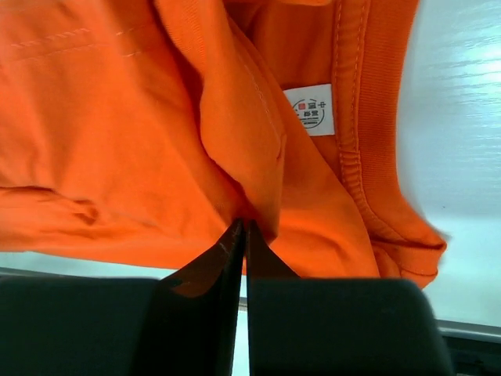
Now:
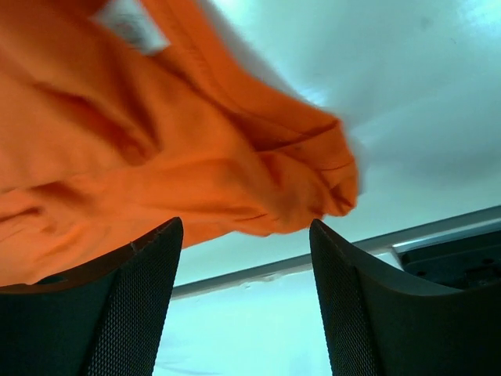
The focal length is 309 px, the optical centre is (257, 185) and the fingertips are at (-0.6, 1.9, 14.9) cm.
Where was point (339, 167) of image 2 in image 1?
[421, 274]
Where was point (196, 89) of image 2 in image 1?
[342, 181]
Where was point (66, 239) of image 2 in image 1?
[96, 229]
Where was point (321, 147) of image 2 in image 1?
[415, 256]
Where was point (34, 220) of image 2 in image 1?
[72, 205]
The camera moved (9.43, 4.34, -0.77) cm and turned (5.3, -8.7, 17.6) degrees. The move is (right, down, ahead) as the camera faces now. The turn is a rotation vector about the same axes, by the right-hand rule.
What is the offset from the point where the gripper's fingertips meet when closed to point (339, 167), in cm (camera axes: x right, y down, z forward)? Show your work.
Match in image 1: (421, 274)
Lens distortion: small
With the camera's turn undone = (421, 274) rotated by (-5.3, 8.7, -17.6) degrees = (519, 247)
Shift in x = 519 - 339 = 180 px
Pixels from centre = 519 - 257 = 262 px
Depth = (focal length * move right - pixels from centre * move ahead) / shift = (309 * 9.43 - 262 * (-0.77)) / 180 = (2913.87 - (-201.74)) / 180 = 3115.61 / 180 = 17.3 cm
Right of the camera = (x - centre x) * depth / focal length = (339 - 257) * 17.3 / 309 = 4.6 cm
Down from the camera = (y - centre y) * depth / focal length = (167 - 185) * 17.3 / 309 = -1.0 cm
From the fingertips = (right, down, depth) - fingertips = (4.6, -1.0, 17.3) - (-0.6, 1.9, 14.9) = (5.2, -2.9, 2.4) cm
Is that point where the fingertips would close? no
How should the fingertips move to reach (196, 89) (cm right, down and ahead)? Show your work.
Match in image 1: (342, 181)
Lens distortion: small
With the camera's turn undone = (342, 181) rotated by (-5.3, 8.7, -17.6) degrees = (393, 175)
Shift in x = 393 - 196 = 197 px
Pixels from centre = 393 - 257 = 136 px
Depth = (focal length * move right - pixels from centre * move ahead) / shift = (309 * 9.43 - 136 * (-0.77)) / 197 = (2913.87 - (-104.72)) / 197 = 3018.59 / 197 = 15.3 cm
Right of the camera = (x - centre x) * depth / focal length = (196 - 257) * 15.3 / 309 = -3.0 cm
Down from the camera = (y - centre y) * depth / focal length = (89 - 185) * 15.3 / 309 = -4.8 cm
From the fingertips = (right, down, depth) - fingertips = (-3.0, -4.8, 15.3) - (-0.6, 1.9, 14.9) = (-2.4, -6.7, 0.4) cm
Is that point where the fingertips would close? no
